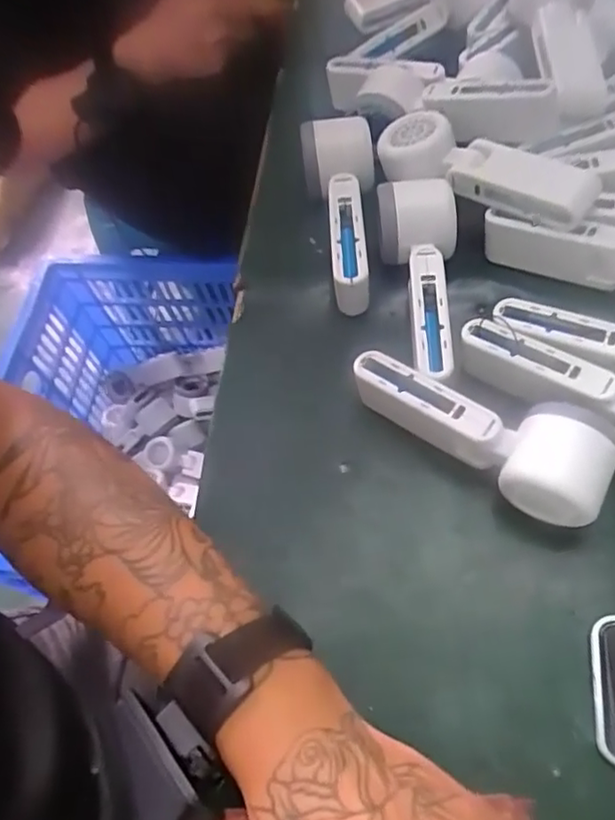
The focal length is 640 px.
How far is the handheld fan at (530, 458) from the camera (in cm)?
38.5
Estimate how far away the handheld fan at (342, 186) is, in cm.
47.8
